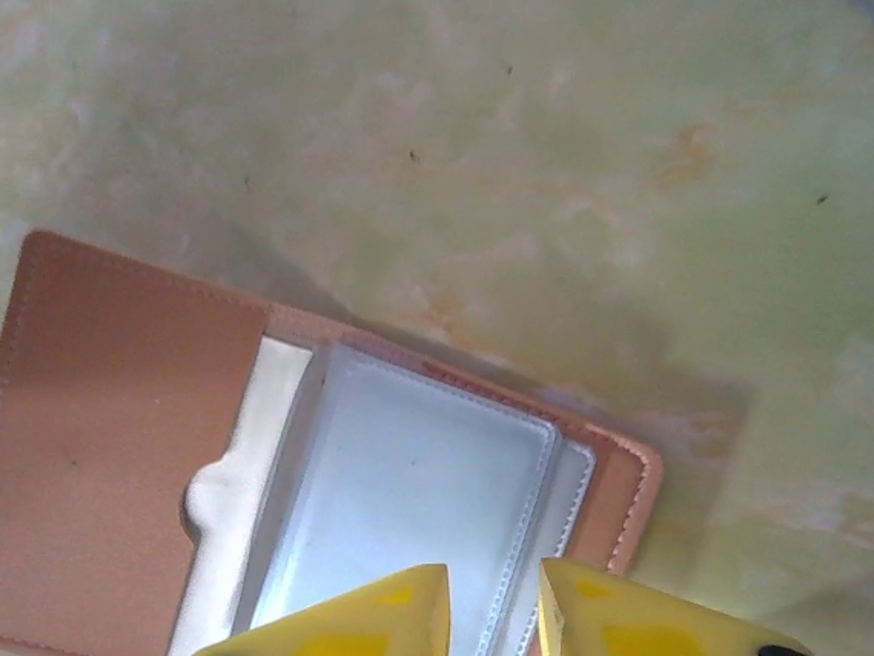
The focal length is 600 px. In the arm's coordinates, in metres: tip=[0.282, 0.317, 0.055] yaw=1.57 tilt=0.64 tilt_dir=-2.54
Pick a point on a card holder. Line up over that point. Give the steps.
Card holder: pixel (120, 375)
Spot straight below the gripper: (565, 534)
Offset right in the picture ≈ -0.108 m
Offset up in the picture ≈ 0.038 m
Picture right, in the arm's axes = (cos(yaw), sin(yaw)) = (cos(1.57), sin(1.57)) = (0.001, 1.000)
Picture up, in the arm's axes = (-sin(yaw), cos(yaw)) = (-1.000, 0.001)
Move = offset right × picture right + offset up × picture up = -0.108 × (0.001, 1.000) + 0.038 × (-1.000, 0.001) = (-0.038, -0.108) m
New position = tip + move = (0.282, 0.317) + (-0.038, -0.108) = (0.244, 0.209) m
Distance to move = √((-0.038)² + (-0.108)²) = 0.114 m
Already lined up (within 0.02 m)? 0.114 ≥ 0.02, so no
